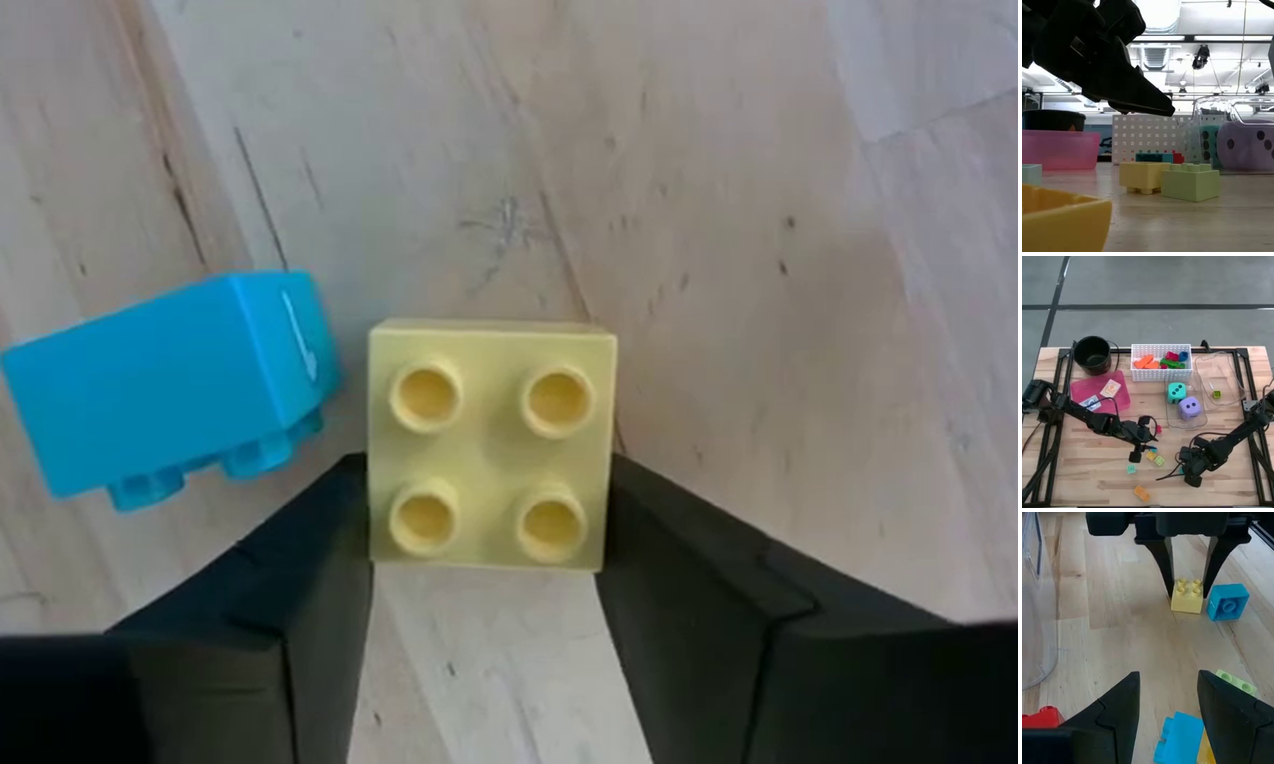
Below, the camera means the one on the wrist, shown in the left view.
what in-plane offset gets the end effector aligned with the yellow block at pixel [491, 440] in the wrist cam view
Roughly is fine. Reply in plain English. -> You'd go 3 mm left and 17 mm up.
